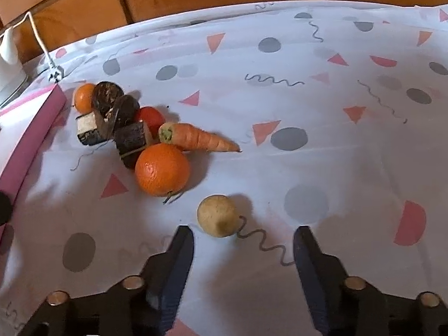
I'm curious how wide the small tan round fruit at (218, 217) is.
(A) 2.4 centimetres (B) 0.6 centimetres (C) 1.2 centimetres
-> (A) 2.4 centimetres
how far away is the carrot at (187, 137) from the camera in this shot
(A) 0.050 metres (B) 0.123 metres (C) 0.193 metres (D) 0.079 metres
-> (C) 0.193 metres
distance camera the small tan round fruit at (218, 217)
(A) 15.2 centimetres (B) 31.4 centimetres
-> (A) 15.2 centimetres
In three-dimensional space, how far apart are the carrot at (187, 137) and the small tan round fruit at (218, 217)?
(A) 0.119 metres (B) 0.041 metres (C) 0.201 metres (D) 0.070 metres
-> (D) 0.070 metres
